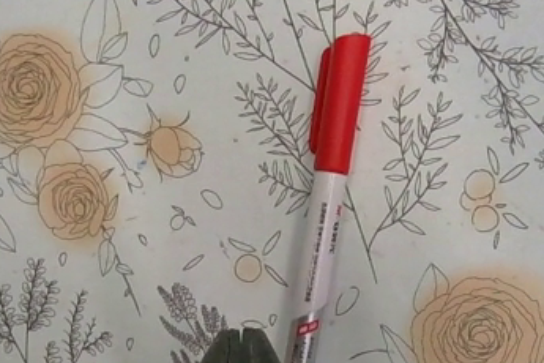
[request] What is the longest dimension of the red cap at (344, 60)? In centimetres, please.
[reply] 4.0 cm
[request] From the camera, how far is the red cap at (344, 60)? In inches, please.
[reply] 7.2 in
